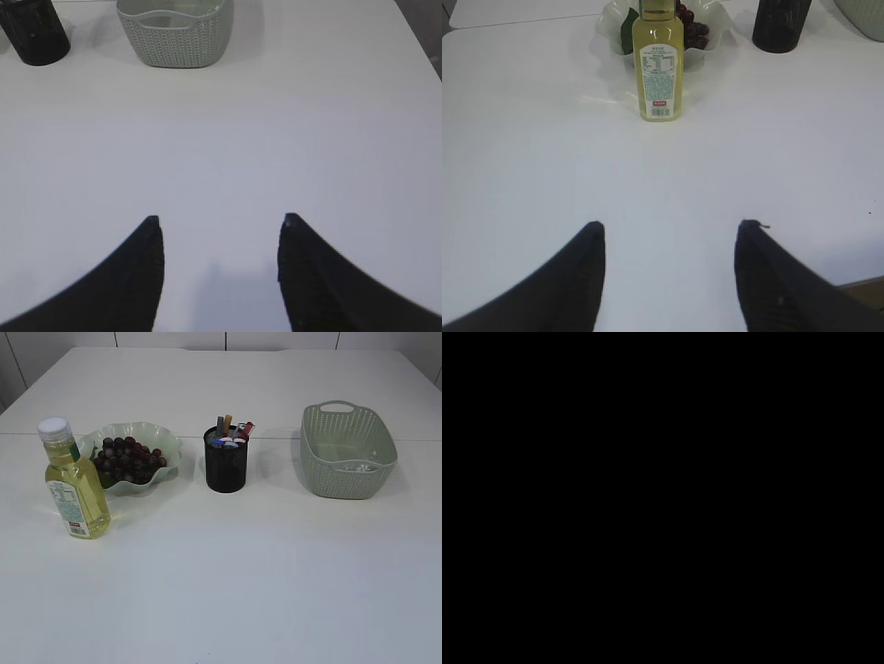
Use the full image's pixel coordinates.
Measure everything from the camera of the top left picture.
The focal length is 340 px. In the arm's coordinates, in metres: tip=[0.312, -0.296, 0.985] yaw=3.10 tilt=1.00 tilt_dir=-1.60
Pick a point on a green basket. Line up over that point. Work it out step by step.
Green basket: at (173, 41)
Where the gripper would land: (219, 314)
Error right in the image ≈ -0.060 m
Error up in the image ≈ 0.342 m
Image right, in the arm's axes = (cos(yaw), sin(yaw)) = (cos(3.10), sin(3.10)) = (-0.999, 0.042)
Image up, in the arm's axes = (-sin(yaw), cos(yaw)) = (-0.042, -0.999)
Move = error right × image right + error up × image up = -0.060 × (-0.999, 0.042) + 0.342 × (-0.042, -0.999) = (0.046, -0.344) m
Target = tip + move = (0.312, -0.296) + (0.046, -0.344) = (0.358, -0.640) m
Length of the move = √(0.046² + (-0.344)²) = 0.347 m
Lined up already (within 0.02 m)? 0.347 ≥ 0.02, so no
